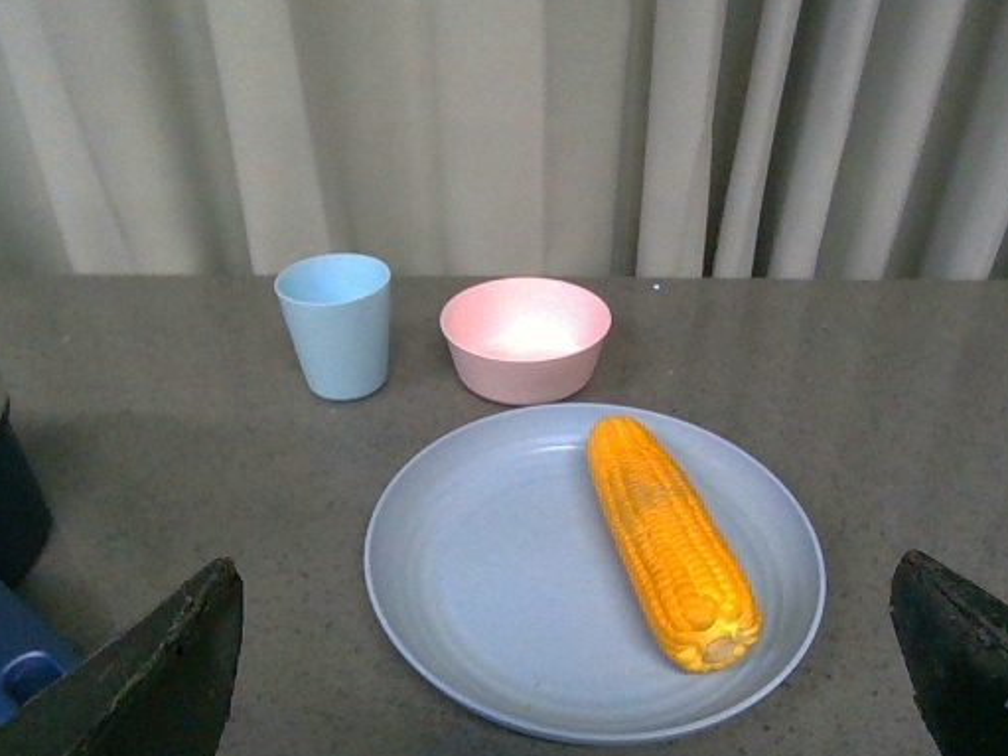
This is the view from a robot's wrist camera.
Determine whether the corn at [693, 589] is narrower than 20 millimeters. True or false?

false

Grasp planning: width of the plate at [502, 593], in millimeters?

221 millimeters

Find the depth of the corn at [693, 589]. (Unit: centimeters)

33.9 centimeters

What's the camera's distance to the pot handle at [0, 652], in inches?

10.6 inches

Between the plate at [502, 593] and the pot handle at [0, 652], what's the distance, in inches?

8.5 inches

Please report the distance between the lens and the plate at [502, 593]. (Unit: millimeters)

396 millimeters

